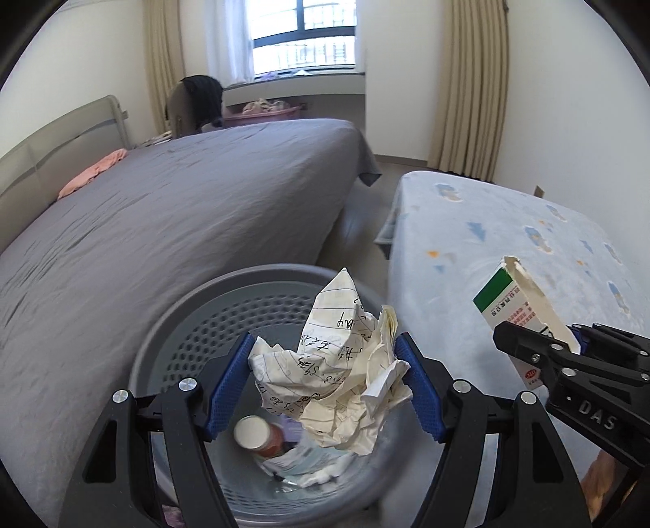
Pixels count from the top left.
[INFO] estimated depth of the spot at (x=244, y=325) (centimeters): 30.9
[INFO] depth to the spot at (x=368, y=267) (centimeters): 104.4
[INFO] farther from viewpoint the spot at (x=283, y=461) vs the spot at (x=340, y=131): spot at (x=340, y=131)
[INFO] closer: the spot at (x=481, y=380) or the spot at (x=311, y=79): spot at (x=481, y=380)
[INFO] depth of the spot at (x=284, y=93) (centimeters): 183.8
[INFO] straight-line distance the spot at (x=283, y=461) to the spot at (x=244, y=325) (centimeters): 21.6
